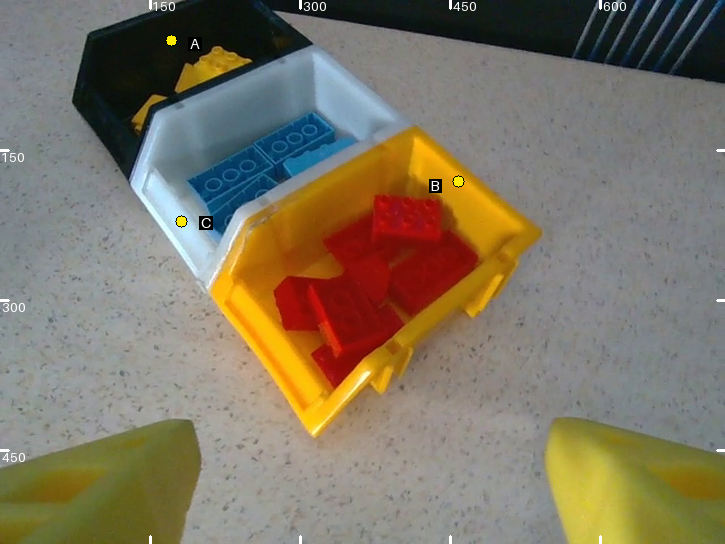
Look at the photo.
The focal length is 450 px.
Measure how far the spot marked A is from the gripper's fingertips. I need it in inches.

16.9 in.

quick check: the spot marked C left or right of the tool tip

Left.

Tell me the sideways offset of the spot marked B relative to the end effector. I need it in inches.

Right: 2.4 in.

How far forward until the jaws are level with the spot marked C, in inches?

9.0 in.

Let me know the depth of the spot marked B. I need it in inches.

11.8 in.

